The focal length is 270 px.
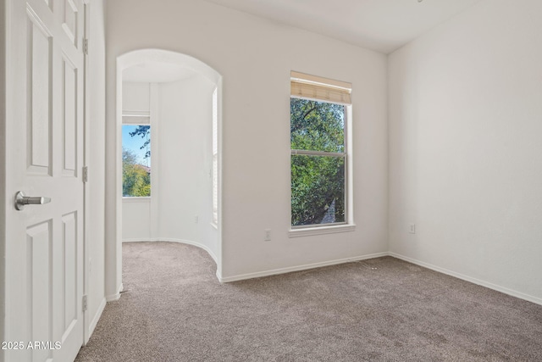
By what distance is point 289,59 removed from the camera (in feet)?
10.2

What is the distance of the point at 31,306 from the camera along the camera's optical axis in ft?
3.44

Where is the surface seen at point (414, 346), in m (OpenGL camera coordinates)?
(0.91, -1.04, -1.69)

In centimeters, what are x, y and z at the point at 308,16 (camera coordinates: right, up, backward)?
(42, 182, -295)

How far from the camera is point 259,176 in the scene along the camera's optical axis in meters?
2.96

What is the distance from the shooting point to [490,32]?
2621mm

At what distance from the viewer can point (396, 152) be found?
366 centimetres

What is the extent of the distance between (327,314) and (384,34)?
3231 millimetres

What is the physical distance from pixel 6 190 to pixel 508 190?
3476mm

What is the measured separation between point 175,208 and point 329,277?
300 cm

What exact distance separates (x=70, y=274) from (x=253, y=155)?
1.89m

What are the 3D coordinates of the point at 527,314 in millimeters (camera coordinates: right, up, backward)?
(2020, -1048, -2107)

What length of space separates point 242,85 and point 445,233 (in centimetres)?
282

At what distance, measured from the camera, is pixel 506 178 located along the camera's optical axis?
2.51m

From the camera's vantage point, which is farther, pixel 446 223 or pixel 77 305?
pixel 446 223

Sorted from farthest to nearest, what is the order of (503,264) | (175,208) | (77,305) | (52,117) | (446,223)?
(175,208)
(446,223)
(503,264)
(77,305)
(52,117)

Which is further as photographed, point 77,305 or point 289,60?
point 289,60

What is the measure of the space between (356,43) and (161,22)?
2.39 m

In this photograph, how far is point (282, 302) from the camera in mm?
2309

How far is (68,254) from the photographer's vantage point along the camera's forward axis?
1428 mm

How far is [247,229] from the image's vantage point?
289 centimetres

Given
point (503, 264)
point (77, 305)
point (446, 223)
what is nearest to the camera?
point (77, 305)
